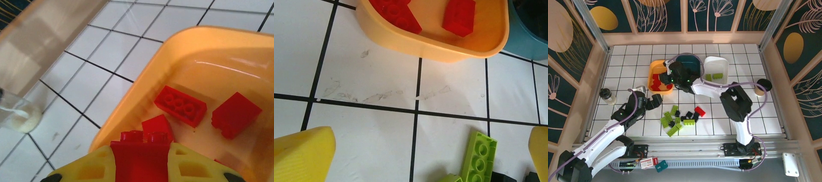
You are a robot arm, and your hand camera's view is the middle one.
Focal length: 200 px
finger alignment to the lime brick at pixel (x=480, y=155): right by 5.6cm and down by 11.8cm
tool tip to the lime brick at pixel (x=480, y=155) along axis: 8.4cm
